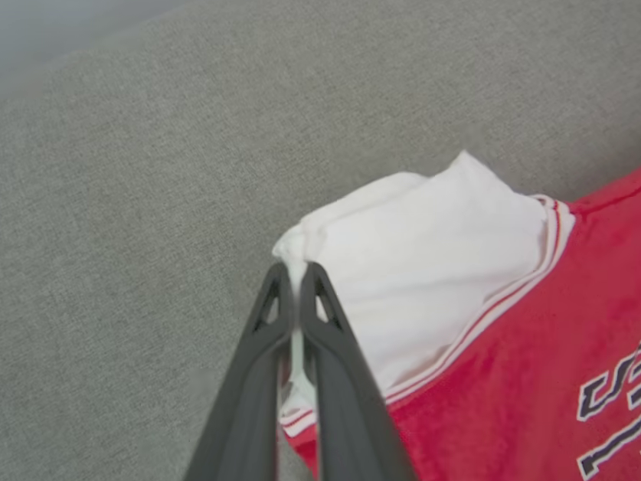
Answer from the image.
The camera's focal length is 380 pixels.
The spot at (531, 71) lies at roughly 9.1 inches from the camera.
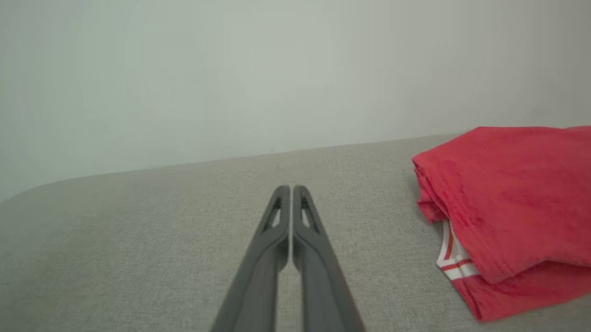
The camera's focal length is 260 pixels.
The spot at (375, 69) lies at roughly 22.1 inches from the camera.
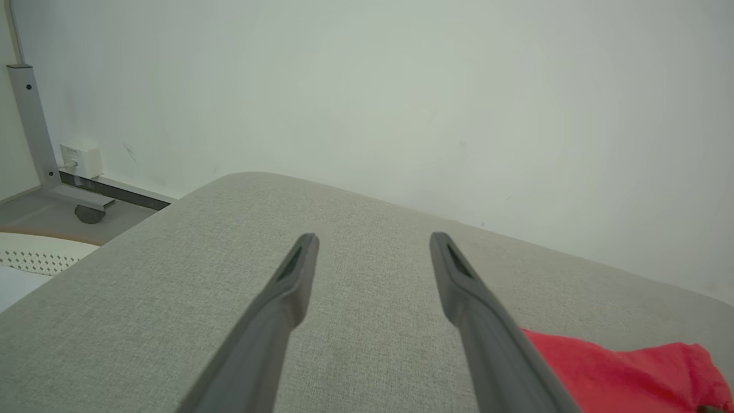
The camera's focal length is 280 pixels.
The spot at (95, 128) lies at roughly 27.2 inches from the camera.
